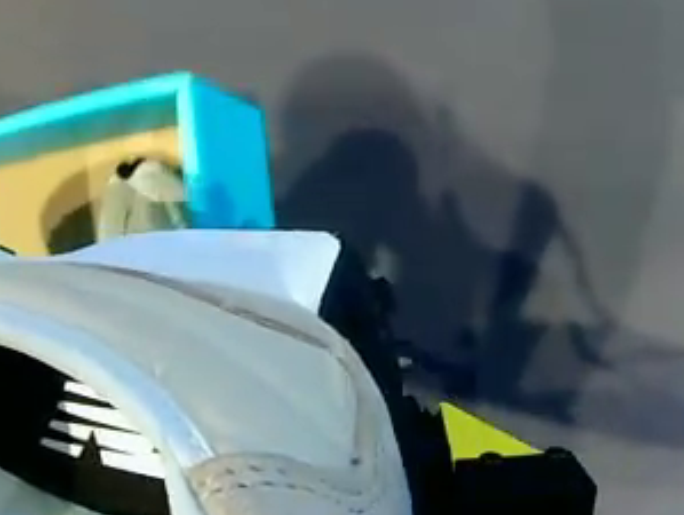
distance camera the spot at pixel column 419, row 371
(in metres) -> 0.384 m
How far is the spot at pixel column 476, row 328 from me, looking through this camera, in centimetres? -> 37.4 cm
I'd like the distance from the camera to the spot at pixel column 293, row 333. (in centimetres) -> 8.9 cm
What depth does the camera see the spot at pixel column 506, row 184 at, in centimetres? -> 35.0 cm
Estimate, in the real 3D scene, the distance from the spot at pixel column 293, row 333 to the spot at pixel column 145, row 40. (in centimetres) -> 35.6 cm
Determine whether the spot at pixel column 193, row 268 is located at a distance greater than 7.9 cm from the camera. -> yes
